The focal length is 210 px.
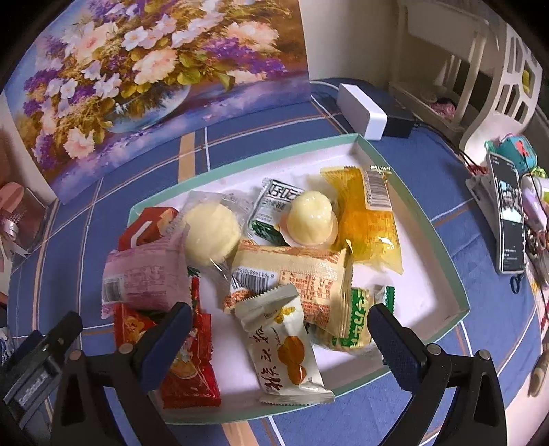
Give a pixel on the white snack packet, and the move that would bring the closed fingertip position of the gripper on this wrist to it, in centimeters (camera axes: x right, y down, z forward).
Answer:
(285,347), offset (0.4, 2.7, -1.4)

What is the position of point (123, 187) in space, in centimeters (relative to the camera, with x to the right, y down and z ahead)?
(-25.0, -8.7, 26.9)

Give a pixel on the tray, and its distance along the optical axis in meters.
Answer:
(456, 285), 0.135 meters

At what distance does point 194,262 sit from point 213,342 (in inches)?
2.78

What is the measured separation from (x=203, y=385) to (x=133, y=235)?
0.146 meters

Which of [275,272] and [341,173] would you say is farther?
[341,173]

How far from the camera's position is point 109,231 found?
0.232 m

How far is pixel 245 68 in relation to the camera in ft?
0.802

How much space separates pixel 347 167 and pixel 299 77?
0.225 metres

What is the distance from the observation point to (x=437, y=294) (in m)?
0.154

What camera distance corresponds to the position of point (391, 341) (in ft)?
0.248

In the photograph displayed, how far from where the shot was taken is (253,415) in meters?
0.111

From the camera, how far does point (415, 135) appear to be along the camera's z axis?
0.855 feet

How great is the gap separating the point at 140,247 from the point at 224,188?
123mm

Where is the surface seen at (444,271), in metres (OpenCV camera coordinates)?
(0.155, 0.028, 0.150)

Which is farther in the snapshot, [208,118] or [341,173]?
[208,118]

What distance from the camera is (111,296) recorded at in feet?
0.398

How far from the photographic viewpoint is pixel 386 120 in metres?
0.218

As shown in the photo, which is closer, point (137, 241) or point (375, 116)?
point (137, 241)
